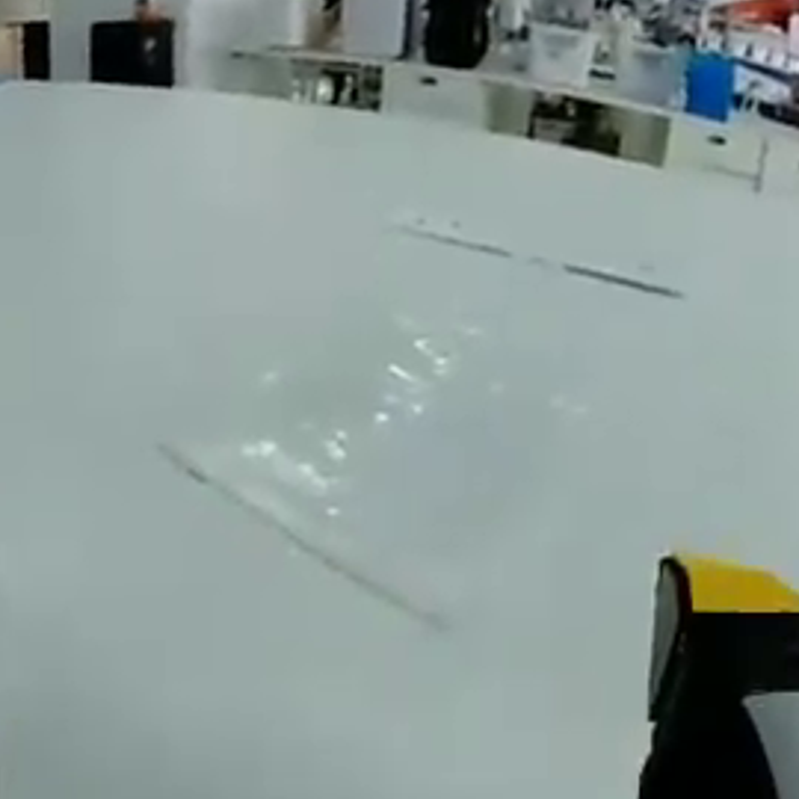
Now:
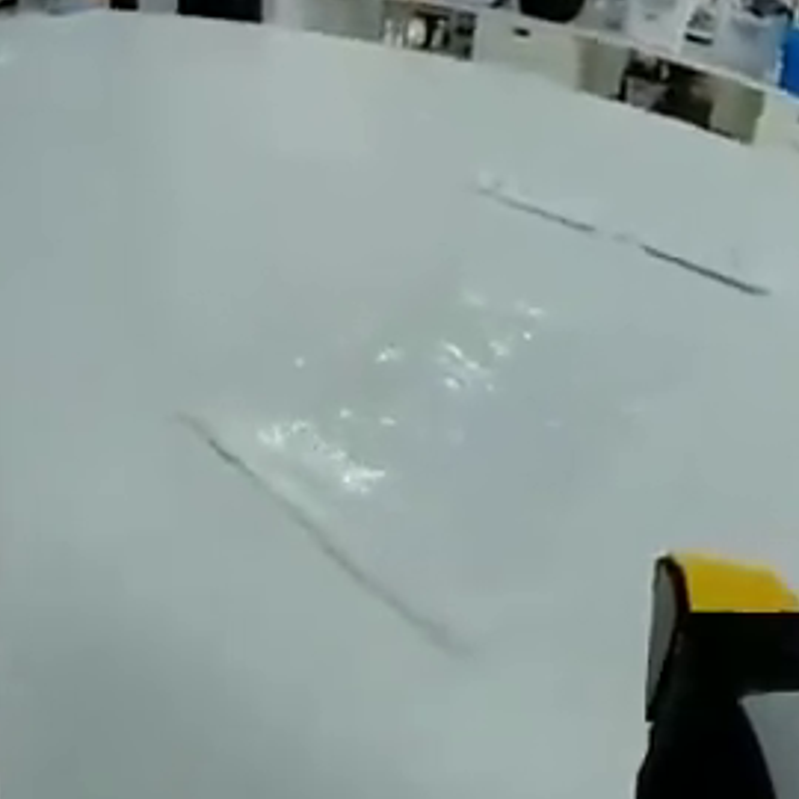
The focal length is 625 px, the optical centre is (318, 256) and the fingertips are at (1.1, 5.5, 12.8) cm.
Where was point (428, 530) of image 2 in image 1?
[393, 526]
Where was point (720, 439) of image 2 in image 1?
[660, 428]
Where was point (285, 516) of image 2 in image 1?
[257, 524]
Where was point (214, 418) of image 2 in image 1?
[177, 444]
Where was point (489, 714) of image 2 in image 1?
[479, 684]
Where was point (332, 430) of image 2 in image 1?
[290, 446]
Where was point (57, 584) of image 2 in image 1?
[37, 604]
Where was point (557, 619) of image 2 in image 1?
[530, 595]
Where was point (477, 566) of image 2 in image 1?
[446, 553]
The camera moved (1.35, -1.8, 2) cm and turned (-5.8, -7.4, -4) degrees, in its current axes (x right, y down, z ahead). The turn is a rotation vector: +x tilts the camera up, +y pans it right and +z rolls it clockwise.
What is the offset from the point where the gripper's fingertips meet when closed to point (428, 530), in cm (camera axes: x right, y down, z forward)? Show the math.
Same point in image 1: (393, 526)
Lens distortion: significant, but it mostly cancels in the depth
With the camera's turn undone = (393, 526) rotated by (5.8, 7.4, 4) degrees = (455, 466)
Disparity in y = 466 - 530 = -64 px
Pixels from centre = 466 - 256 = 210 px
Depth = (focal length * move down - pixels from centre * move ahead) / disparity = (625 * (-1.8) - 210 * 2) / (-64) = (-1125 - 420) / (-64) = -1545 / (-64) = 24.1 cm
Right of the camera ≈ 4.6 cm
Down from the camera ≈ 11.5 cm
Offset = (right, down, depth) - fingertips = (4.6, 11.5, 24.1) - (1.1, 5.5, 12.8) = (3.5, 6.0, 11.3) cm
Between the fingers? no
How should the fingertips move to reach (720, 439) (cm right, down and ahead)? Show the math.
Same point in image 1: (660, 428)
Lens distortion: too large to triangulate
Depth ≈ 28.5 cm
Right of the camera ≈ 22.4 cm
Down from the camera ≈ 10.2 cm
Offset = (right, down, depth) - fingertips = (22.4, 10.2, 28.5) - (1.1, 5.5, 12.8) = (21.3, 4.7, 15.7) cm
Between the fingers? no
